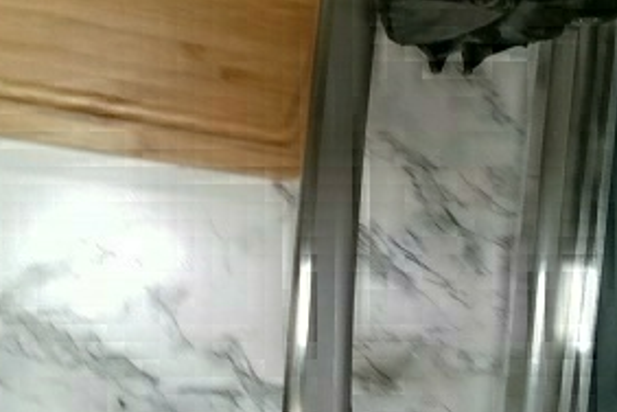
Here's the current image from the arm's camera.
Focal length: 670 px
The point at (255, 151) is 2 cm above the work surface.
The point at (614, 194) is 4 cm above the work surface.
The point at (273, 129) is 2 cm above the work surface.
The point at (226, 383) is 0 cm above the work surface.
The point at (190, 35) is 2 cm above the work surface.
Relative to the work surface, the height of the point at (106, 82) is 2 cm.
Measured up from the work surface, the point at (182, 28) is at 2 cm.
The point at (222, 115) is 2 cm above the work surface.
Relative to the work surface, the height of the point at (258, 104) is 2 cm.
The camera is 32 cm above the work surface.
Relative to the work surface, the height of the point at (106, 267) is 0 cm.
